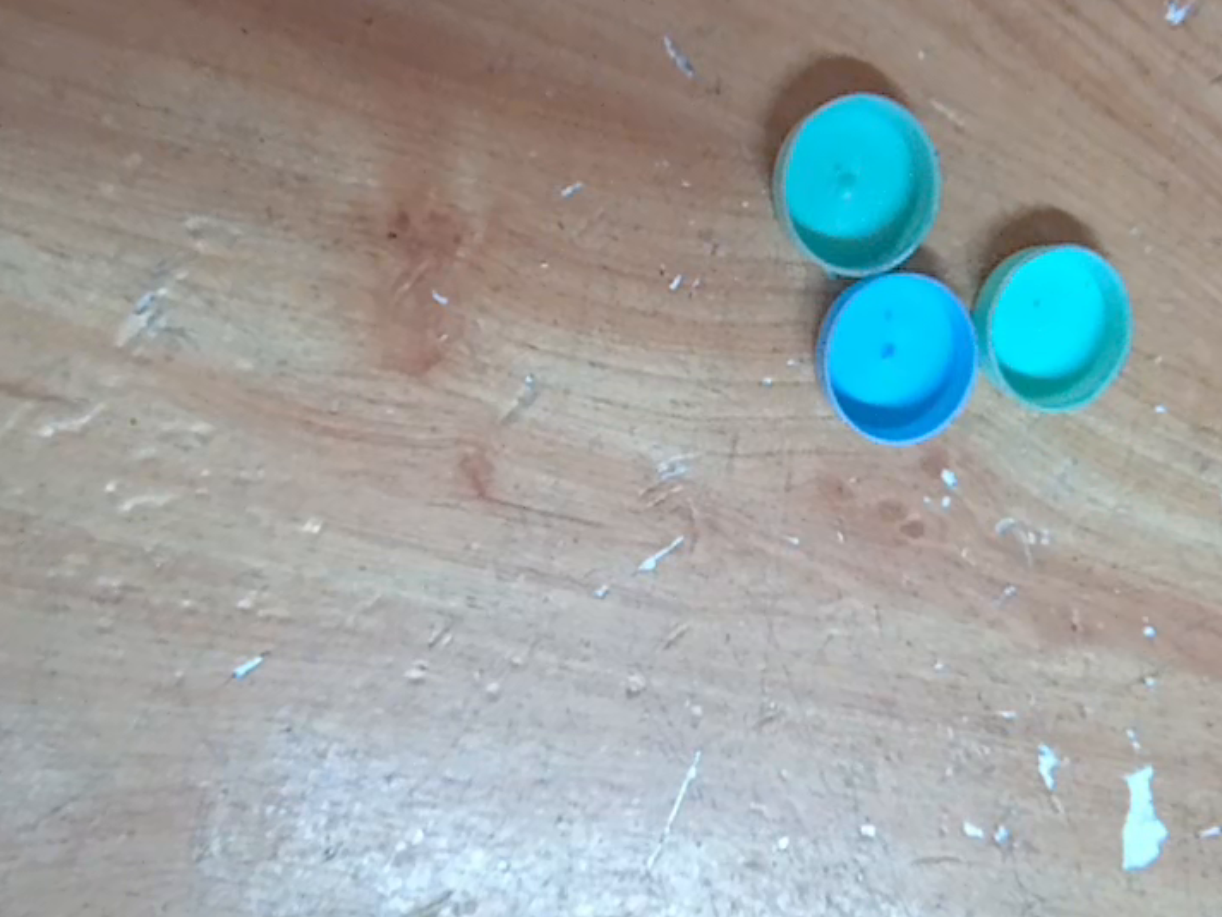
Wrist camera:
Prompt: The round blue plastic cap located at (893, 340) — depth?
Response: 0.195m

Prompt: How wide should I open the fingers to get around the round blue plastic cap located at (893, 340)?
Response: 0.027m

